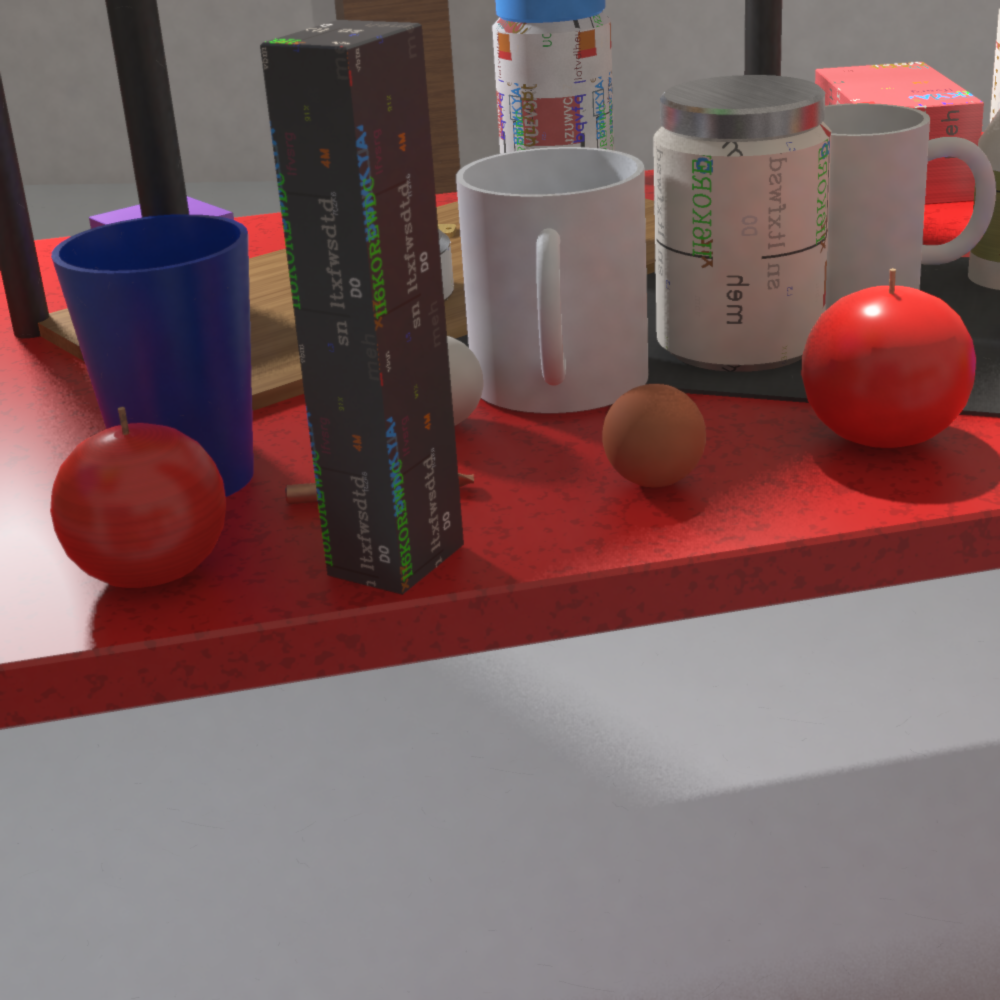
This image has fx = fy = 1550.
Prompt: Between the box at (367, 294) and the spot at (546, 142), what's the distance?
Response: 358 mm

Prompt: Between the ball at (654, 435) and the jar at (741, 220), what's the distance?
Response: 144 mm

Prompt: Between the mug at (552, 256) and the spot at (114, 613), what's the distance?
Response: 235 mm

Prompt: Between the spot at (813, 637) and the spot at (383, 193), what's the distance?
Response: 1369 mm

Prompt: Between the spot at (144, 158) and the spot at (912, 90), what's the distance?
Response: 547 mm

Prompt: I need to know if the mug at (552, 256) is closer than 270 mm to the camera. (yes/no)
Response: no

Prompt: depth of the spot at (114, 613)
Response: 580 mm

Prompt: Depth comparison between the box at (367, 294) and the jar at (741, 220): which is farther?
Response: the jar

